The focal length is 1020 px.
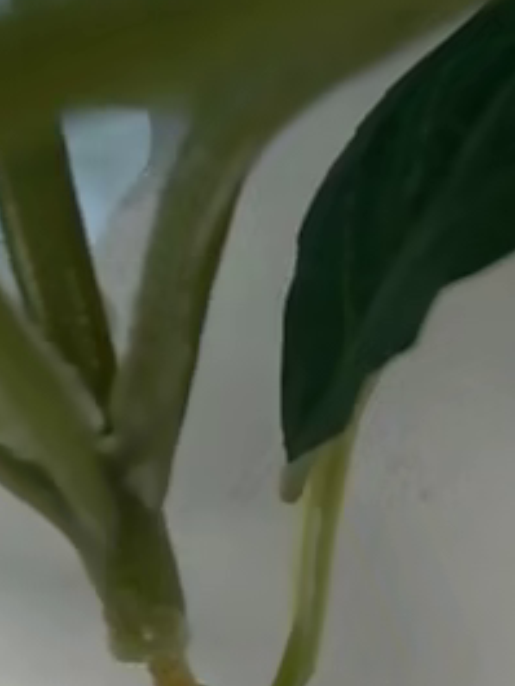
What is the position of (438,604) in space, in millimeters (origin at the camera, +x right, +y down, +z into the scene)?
(20, 29, 108)

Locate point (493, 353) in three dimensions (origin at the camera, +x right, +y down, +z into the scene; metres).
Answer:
(0.023, 0.001, 0.101)

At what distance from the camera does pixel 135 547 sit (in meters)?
0.107

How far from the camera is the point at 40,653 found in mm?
109

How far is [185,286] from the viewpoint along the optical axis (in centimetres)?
10.8

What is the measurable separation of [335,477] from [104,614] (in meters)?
0.029

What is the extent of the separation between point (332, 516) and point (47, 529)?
0.030m

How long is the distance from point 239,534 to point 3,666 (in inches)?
1.21

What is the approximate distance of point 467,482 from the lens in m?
0.105

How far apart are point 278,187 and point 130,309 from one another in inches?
0.78

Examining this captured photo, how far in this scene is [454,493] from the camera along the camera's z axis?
105mm

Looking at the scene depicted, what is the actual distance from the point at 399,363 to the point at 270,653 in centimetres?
3.5

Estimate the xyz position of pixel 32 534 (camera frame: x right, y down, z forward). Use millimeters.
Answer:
(-24, 20, 106)

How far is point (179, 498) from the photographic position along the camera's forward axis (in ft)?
0.347

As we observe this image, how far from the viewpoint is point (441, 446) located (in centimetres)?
10.4

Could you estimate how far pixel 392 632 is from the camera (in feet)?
0.357

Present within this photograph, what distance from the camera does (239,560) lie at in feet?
0.350
